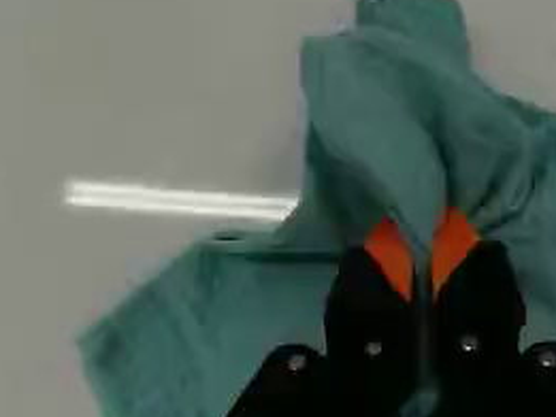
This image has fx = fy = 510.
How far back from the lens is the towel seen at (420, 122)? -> about 18 cm
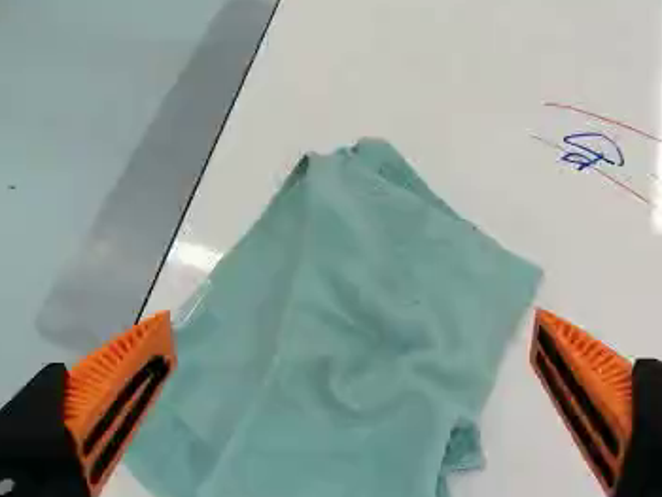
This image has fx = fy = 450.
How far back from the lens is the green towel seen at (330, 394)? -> about 24 cm
